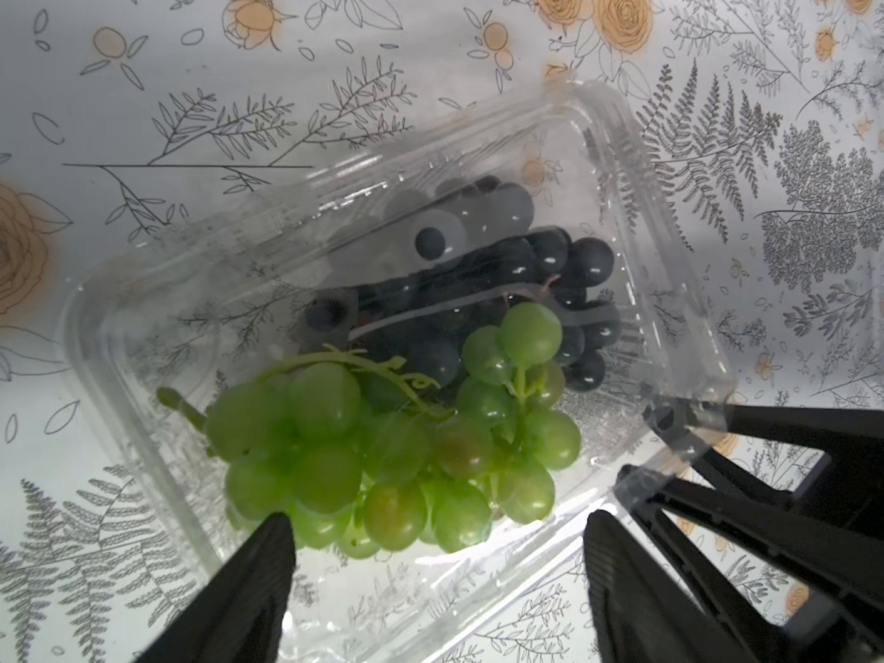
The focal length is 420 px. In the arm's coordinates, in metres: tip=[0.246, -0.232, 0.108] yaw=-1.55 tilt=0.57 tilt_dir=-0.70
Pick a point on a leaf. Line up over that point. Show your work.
Leaf: pixel (379, 14)
Where the gripper would land: (348, 405)
Error right in the image ≈ 0.015 m
Error up in the image ≈ 0.155 m
Image right, in the arm's axes = (cos(yaw), sin(yaw)) = (cos(-1.55), sin(-1.55)) = (0.021, -1.000)
Image up, in the arm's axes = (-sin(yaw), cos(yaw)) = (1.000, 0.021)
Move = error right × image right + error up × image up = 0.015 × (0.021, -1.000) + 0.155 × (1.000, 0.021) = (0.155, -0.012) m
New position = tip + move = (0.246, -0.232) + (0.155, -0.012) = (0.401, -0.244) m
Length of the move = √(0.155² + (-0.012)²) = 0.155 m
Lined up already (within 0.02 m)? 0.155 ≥ 0.02, so no
